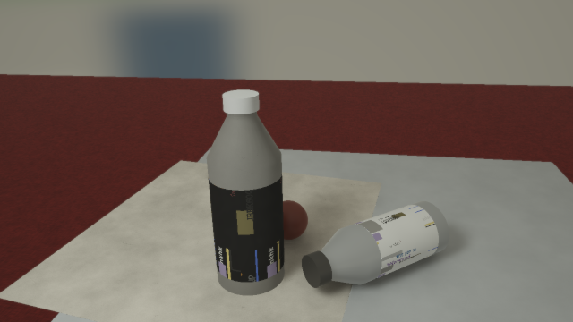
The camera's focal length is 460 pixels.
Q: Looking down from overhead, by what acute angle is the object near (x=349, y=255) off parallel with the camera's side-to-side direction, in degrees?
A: Approx. 30 degrees.
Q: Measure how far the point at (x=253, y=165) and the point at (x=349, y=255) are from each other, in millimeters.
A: Approx. 119 millimetres.
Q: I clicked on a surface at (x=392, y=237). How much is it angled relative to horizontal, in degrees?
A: Approx. 44 degrees.
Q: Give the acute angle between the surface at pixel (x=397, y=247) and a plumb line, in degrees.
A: Approx. 25 degrees.
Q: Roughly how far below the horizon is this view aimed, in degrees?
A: Approx. 23 degrees.
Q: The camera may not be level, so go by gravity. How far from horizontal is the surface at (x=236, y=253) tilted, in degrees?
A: Approx. 90 degrees.
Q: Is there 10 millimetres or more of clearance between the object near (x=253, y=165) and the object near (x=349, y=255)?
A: Yes.
